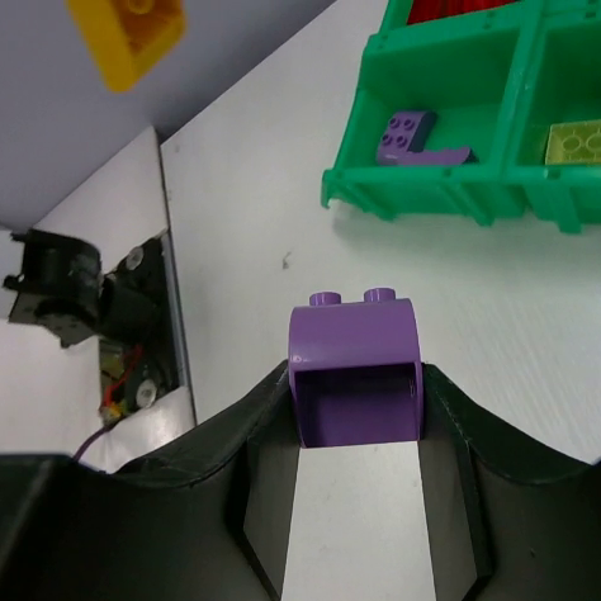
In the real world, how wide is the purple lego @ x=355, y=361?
1.3 inches
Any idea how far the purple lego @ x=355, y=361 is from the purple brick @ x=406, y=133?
13.5 inches
